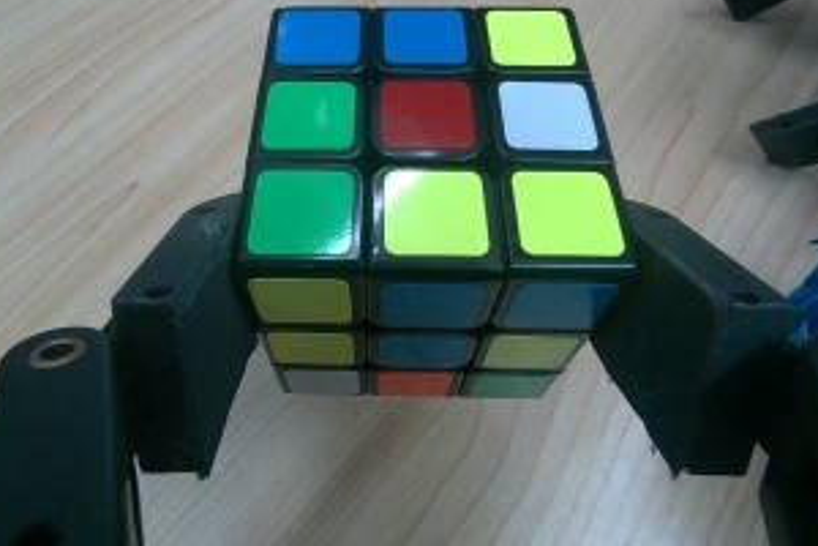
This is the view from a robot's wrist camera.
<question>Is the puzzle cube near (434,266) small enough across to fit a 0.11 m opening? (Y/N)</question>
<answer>Y</answer>
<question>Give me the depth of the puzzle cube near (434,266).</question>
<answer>8.2 cm</answer>
